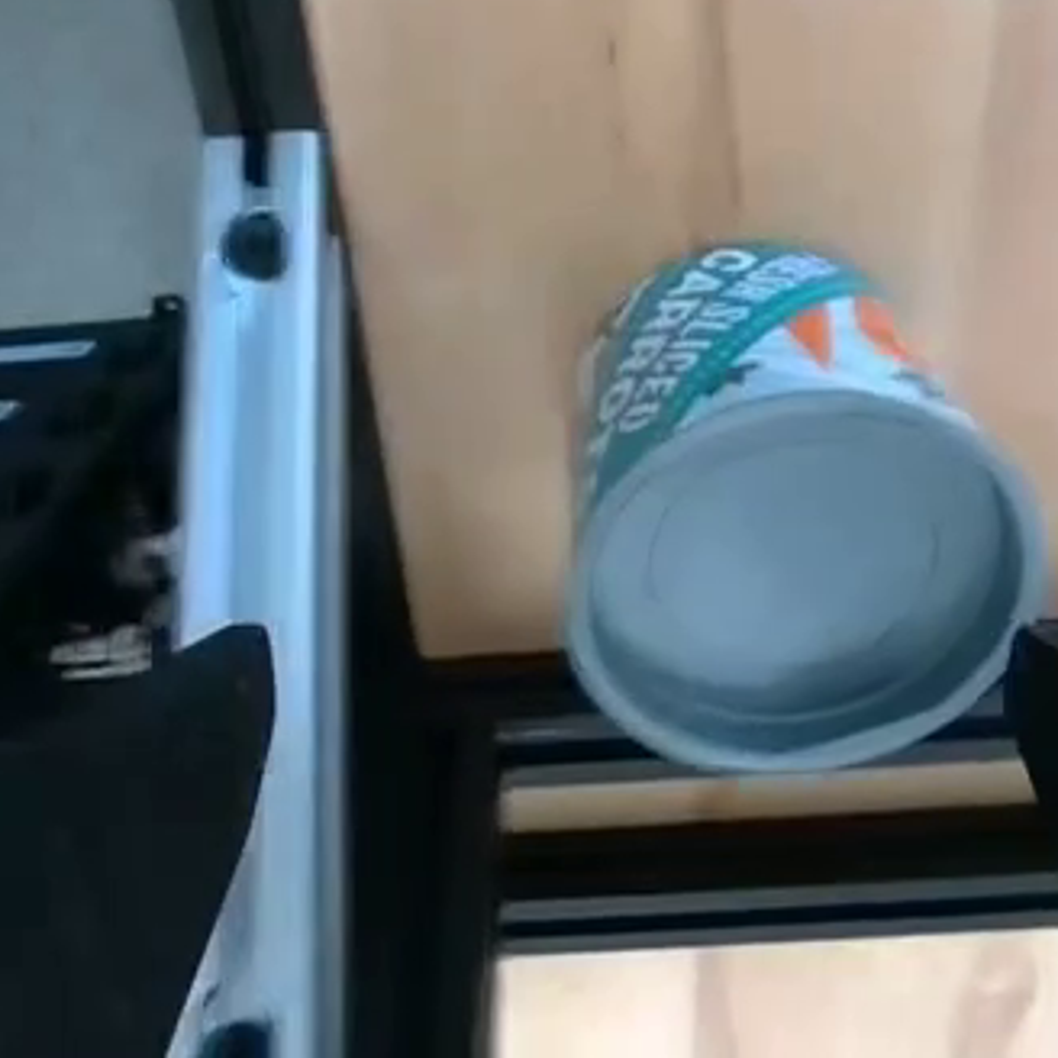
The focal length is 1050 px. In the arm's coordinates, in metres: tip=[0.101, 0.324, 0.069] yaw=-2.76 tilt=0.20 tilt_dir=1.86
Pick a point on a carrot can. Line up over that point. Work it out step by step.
Carrot can: at (804, 553)
Where the gripper would land: (644, 487)
Offset right in the picture ≈ 0.022 m
Offset up in the picture ≈ -0.011 m
Picture right, in the arm's axes = (cos(yaw), sin(yaw)) = (cos(-2.76), sin(-2.76)) = (-0.928, -0.372)
Picture up, in the arm's axes = (-sin(yaw), cos(yaw)) = (0.372, -0.928)
Move = offset right * picture right + offset up * picture up = 0.022 * (-0.928, -0.372) + (-0.011) * (0.372, -0.928) = (-0.025, 0.002) m
Goal = tip + move = (0.101, 0.324) + (-0.025, 0.002) = (0.076, 0.326) m
Distance to move = sqrt((-0.025)^2 + 0.002^2) = 0.025 m
Lined up before the move (within 0.02 m)? 0.025 >= 0.02, so no
